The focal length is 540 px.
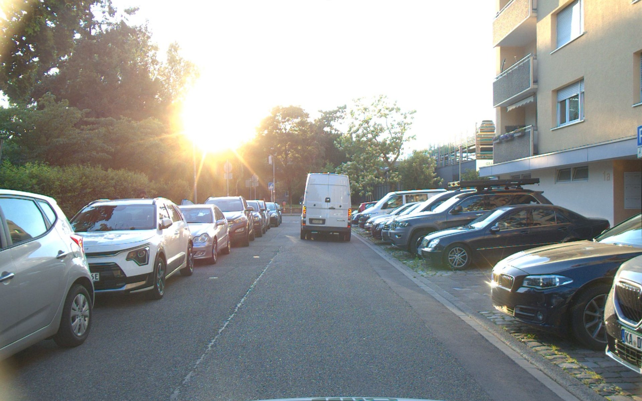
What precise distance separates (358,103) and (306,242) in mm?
41148

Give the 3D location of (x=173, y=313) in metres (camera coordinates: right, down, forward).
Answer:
(-2.06, 1.48, 7.24)

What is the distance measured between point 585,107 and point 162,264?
15474 millimetres

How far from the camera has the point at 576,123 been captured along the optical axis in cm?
1854

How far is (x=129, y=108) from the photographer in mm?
45548

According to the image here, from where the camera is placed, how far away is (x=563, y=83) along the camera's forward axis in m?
19.5

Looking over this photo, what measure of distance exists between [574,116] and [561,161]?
8.14 ft

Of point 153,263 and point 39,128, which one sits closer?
point 153,263

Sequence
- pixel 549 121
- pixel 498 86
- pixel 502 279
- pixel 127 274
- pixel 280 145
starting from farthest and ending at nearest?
pixel 280 145 > pixel 498 86 > pixel 549 121 > pixel 127 274 > pixel 502 279

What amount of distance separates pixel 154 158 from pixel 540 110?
2177 centimetres

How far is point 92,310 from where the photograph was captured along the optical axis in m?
5.79

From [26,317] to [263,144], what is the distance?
238ft

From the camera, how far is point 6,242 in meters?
4.52

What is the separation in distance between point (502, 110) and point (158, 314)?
22136 millimetres

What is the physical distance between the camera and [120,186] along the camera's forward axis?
830 inches

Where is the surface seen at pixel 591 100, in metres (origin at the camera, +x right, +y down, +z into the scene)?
(8.62, -3.00, 17.58)

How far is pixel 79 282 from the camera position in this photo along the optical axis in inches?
223

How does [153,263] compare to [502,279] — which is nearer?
[502,279]

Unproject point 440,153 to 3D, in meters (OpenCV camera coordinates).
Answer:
(16.09, -5.95, 76.31)

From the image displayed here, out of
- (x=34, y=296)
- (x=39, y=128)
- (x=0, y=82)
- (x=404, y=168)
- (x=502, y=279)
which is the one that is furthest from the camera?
(x=404, y=168)

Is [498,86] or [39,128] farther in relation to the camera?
[498,86]

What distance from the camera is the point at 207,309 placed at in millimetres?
7542

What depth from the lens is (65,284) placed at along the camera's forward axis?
5.34 meters
